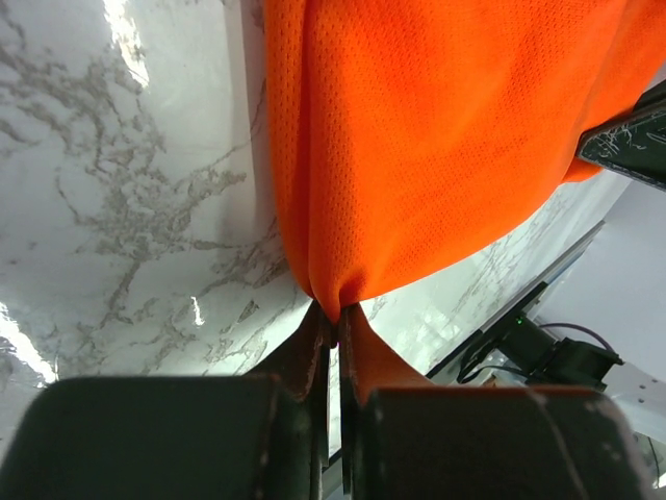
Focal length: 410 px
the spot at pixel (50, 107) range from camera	6 cm
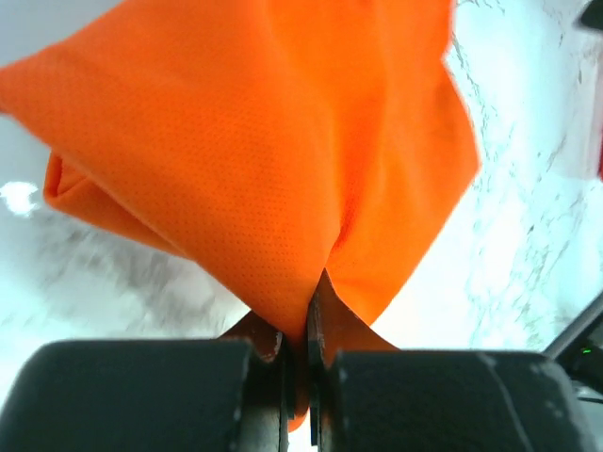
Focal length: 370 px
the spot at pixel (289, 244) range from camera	9 cm
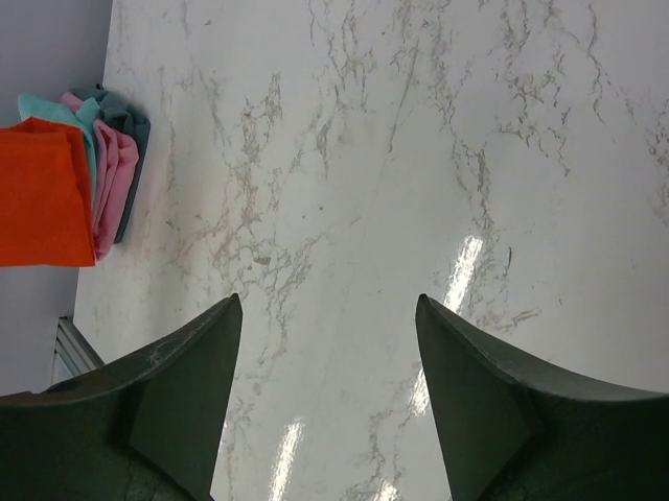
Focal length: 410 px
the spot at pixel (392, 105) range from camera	32 cm
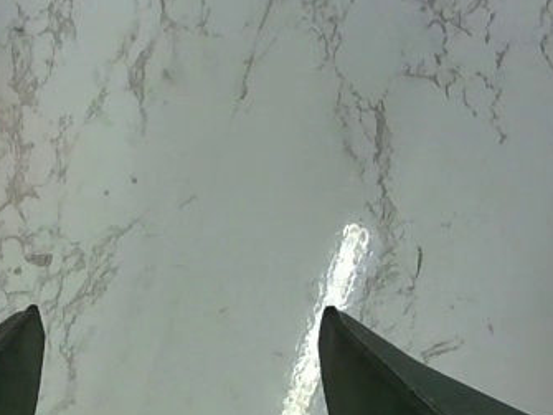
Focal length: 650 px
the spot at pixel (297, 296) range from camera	32 cm
